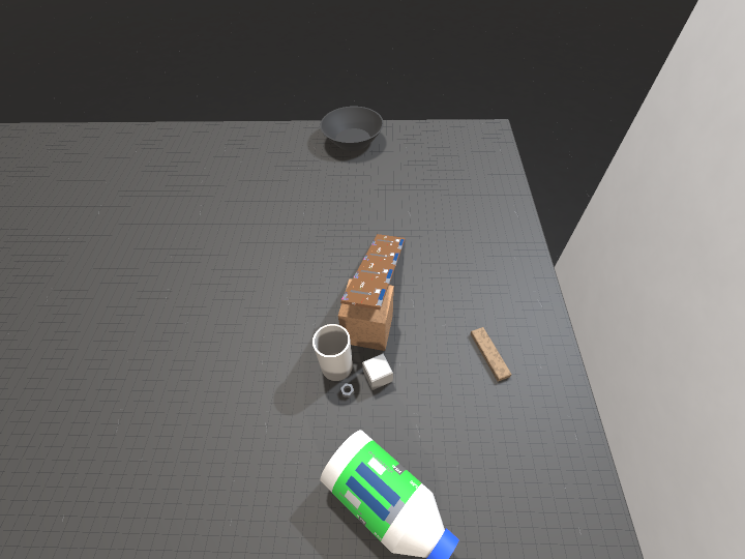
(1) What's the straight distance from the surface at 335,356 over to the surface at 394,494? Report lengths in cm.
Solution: about 13.6 cm
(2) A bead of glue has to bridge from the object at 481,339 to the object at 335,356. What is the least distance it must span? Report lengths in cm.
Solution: about 14.7 cm
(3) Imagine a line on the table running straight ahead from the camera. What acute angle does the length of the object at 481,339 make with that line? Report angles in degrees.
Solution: about 18°
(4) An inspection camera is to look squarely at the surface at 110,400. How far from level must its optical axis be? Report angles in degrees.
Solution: about 90°
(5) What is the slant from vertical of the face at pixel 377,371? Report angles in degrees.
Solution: about 89°
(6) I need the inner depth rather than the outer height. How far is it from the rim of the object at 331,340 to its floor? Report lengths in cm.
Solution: about 6.1 cm
